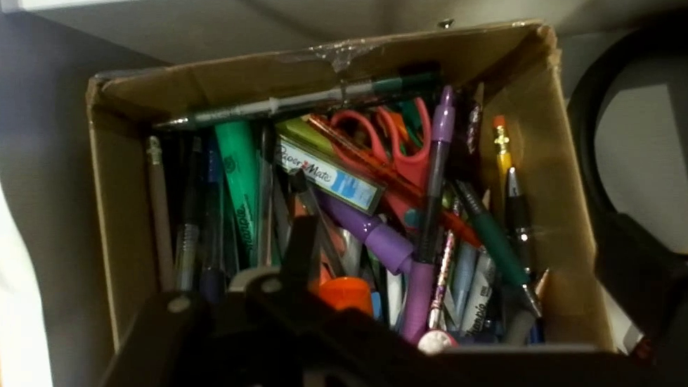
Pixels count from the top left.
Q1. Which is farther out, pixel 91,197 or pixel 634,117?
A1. pixel 634,117

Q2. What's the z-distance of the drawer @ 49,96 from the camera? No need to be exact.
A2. 21 centimeters

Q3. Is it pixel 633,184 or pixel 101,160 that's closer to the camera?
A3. pixel 101,160

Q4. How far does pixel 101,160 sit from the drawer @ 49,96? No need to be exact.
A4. 4 centimeters

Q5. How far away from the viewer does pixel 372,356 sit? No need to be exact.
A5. 9 centimeters

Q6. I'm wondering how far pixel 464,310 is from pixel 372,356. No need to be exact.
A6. 19 centimeters

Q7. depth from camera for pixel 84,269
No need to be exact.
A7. 22 centimeters

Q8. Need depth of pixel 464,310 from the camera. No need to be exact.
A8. 26 centimeters

